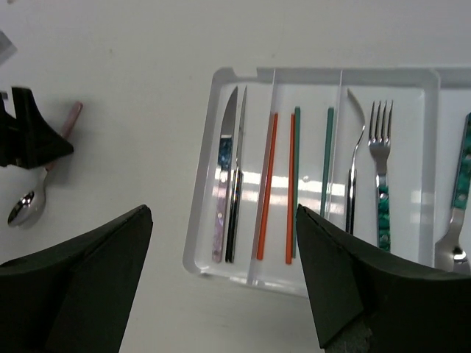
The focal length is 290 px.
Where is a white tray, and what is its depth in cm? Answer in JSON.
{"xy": [432, 102], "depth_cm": 34.0}
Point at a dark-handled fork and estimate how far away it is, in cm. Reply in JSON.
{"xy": [380, 124], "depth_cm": 34.9}
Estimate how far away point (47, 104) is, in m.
0.471
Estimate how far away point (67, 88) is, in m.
0.468
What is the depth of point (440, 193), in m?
0.322
